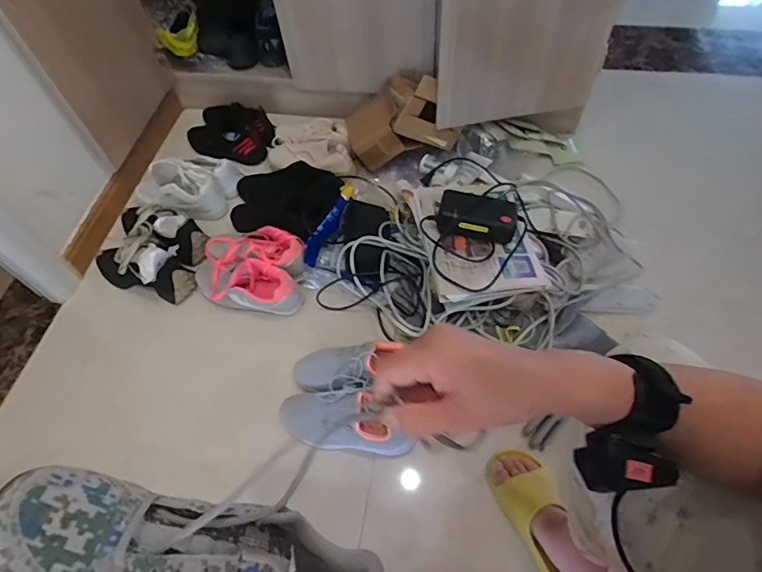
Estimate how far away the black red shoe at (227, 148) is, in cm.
131.2
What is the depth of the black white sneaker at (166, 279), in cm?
105.5
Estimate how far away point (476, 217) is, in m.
0.914
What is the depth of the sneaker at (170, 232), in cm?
110.3
